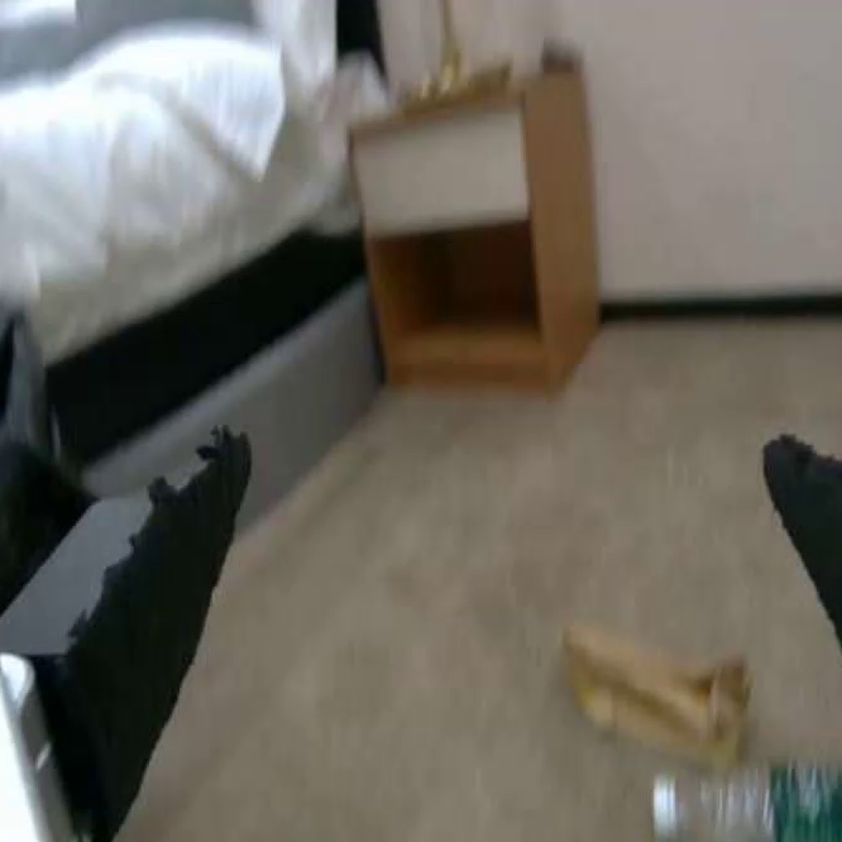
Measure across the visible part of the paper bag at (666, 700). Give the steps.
Actual size ≈ 17.7 cm
Edge pixels: (566, 679), (748, 718)
Size in pixels = √((748 - 566)² + (718 - 679)²) = 186 px
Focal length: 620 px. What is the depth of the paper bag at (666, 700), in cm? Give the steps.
Distance = focal length · actual size / size in pixels = 620 · 17.7 / 186 = 59.0 cm
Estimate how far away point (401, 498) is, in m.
1.05
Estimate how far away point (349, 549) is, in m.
0.97
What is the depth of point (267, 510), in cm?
109.9
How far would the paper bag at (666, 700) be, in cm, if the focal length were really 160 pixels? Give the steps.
Distance = focal length · actual size / size in pixels = 160 · 17.7 / 186 = 15.2 cm
